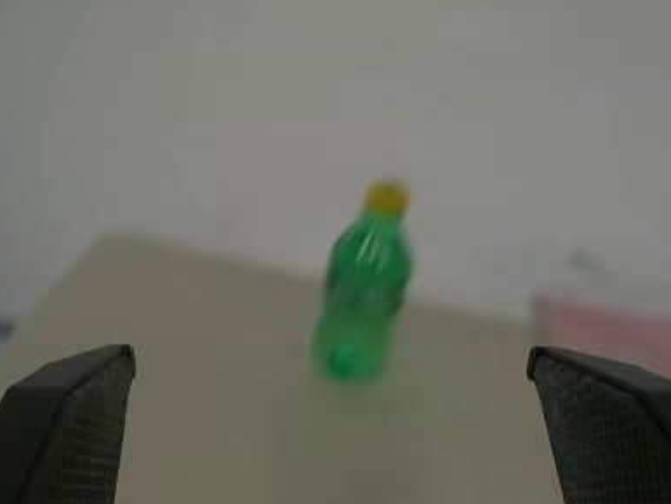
Q: distance between point column 30, row 176 and the green bottle at column 365, row 285?
A) 46.1 centimetres
B) 25.7 centimetres
C) 82.5 centimetres
A
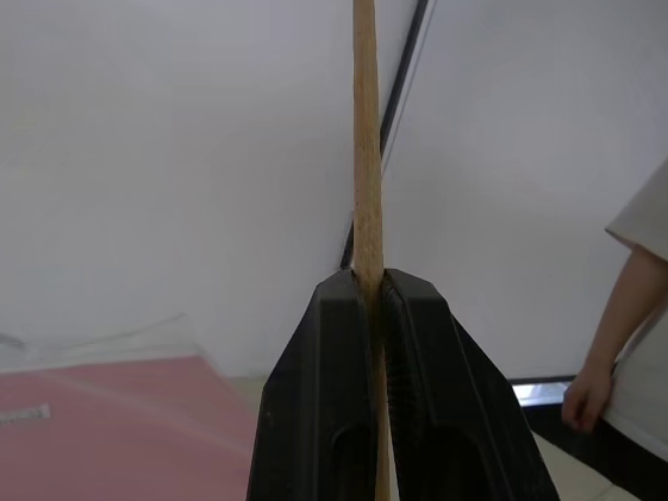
Q: distance between the person at column 659, row 273 and point column 625, row 359?
A) 15.8 centimetres
B) 4.6 centimetres
C) 8.6 centimetres
A
